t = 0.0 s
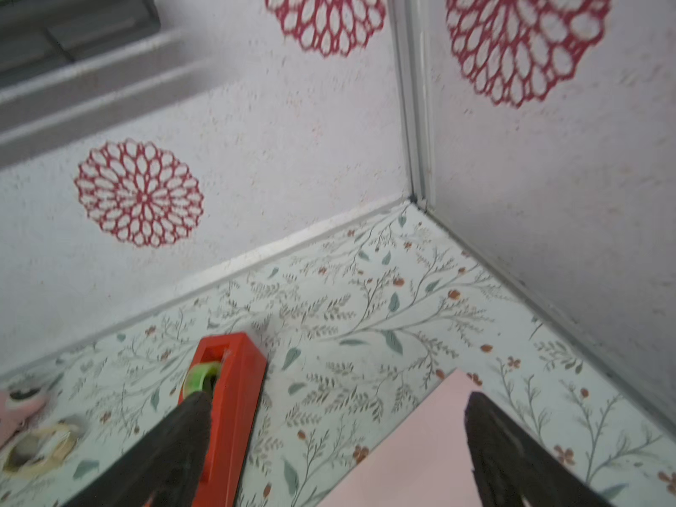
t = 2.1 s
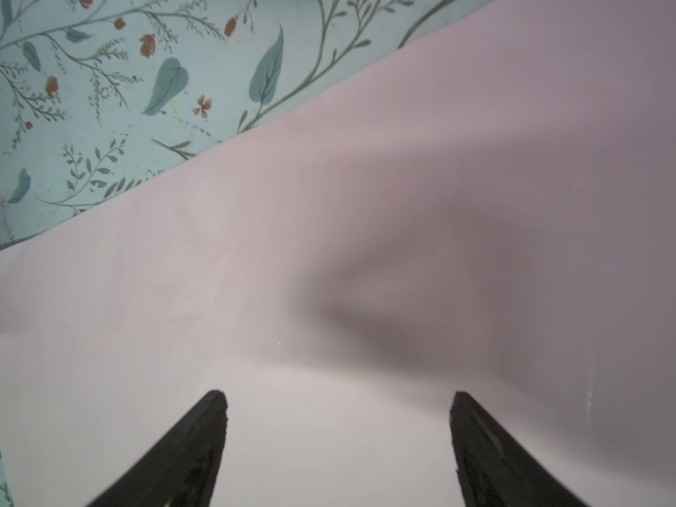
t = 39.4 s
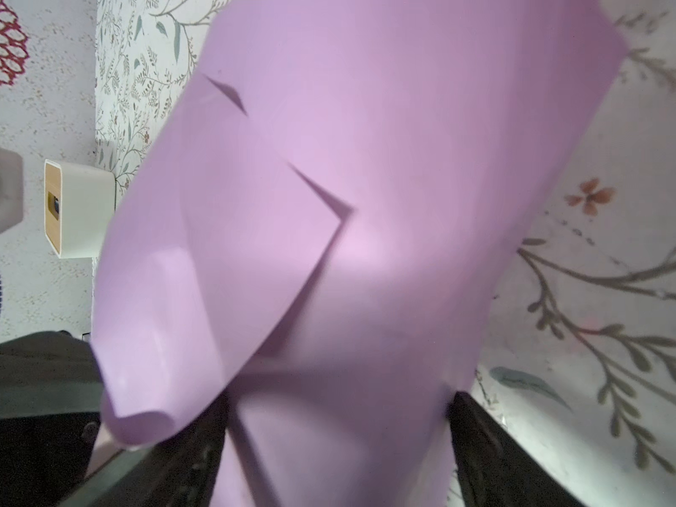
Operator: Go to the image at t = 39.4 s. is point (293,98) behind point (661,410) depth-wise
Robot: No.
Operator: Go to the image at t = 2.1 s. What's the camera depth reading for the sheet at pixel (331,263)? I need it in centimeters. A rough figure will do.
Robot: 13
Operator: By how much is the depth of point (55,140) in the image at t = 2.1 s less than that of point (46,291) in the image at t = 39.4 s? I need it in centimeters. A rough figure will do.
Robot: 38
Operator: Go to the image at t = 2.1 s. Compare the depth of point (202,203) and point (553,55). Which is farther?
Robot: point (202,203)
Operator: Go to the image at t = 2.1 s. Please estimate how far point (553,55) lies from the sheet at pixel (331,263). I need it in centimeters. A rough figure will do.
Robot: 11
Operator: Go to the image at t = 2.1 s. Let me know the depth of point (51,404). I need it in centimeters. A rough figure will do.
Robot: 19
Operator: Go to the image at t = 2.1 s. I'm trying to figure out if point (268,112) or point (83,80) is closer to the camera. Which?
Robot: point (268,112)
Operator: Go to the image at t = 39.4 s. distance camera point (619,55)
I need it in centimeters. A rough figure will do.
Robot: 8
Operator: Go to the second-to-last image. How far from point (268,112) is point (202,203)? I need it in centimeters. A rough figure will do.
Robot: 6
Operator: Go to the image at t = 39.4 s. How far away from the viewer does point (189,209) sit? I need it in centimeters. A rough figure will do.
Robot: 7
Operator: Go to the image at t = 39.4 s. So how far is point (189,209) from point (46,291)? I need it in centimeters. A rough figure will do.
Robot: 73
